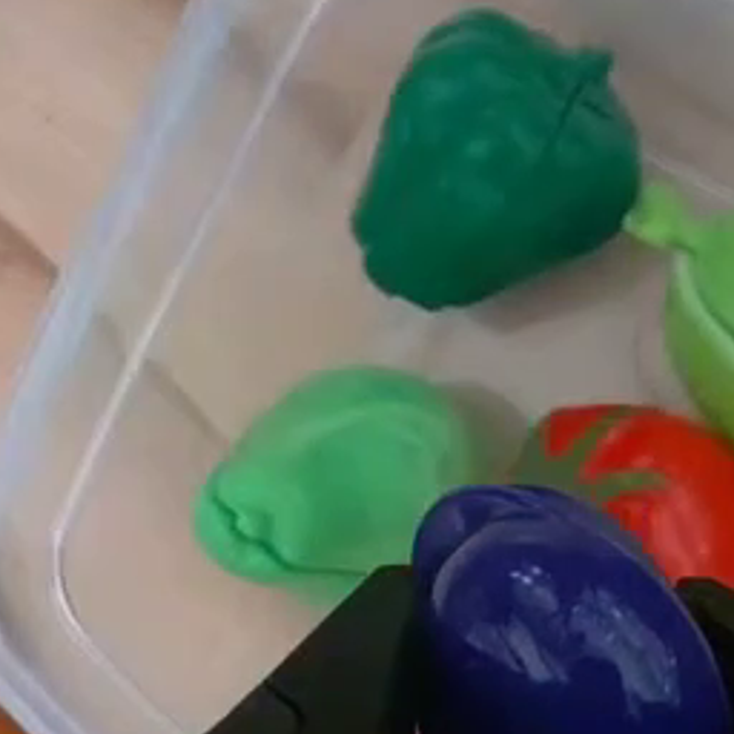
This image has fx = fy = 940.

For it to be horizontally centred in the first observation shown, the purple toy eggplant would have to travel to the left.
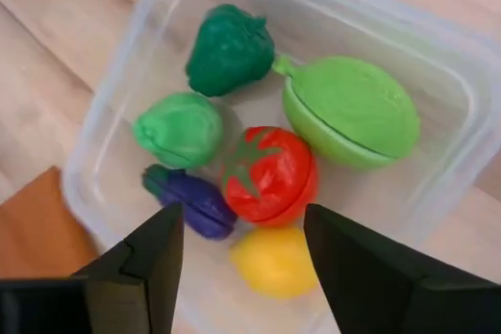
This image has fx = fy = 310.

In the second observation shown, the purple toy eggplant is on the left.
